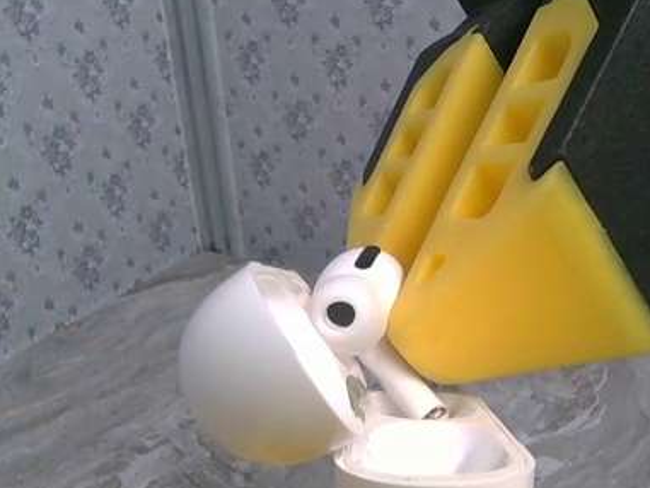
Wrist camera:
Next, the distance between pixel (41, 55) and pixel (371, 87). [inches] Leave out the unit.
12.9
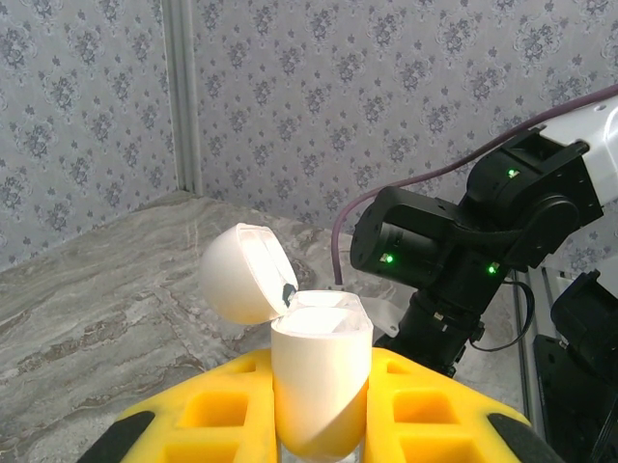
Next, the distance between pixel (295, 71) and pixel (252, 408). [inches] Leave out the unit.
28.9
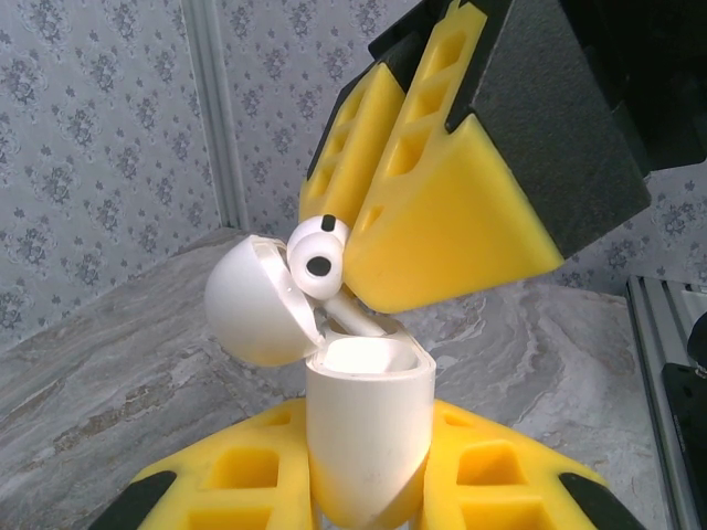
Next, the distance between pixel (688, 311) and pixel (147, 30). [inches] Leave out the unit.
34.8
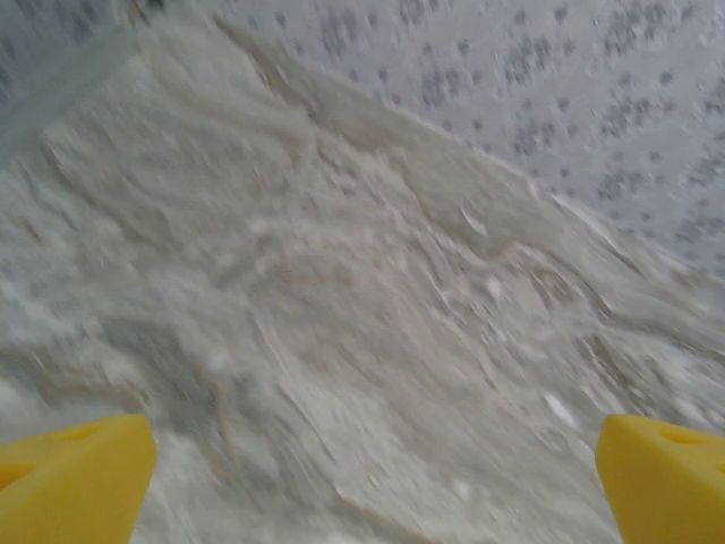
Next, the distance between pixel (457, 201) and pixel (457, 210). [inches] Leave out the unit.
0.5
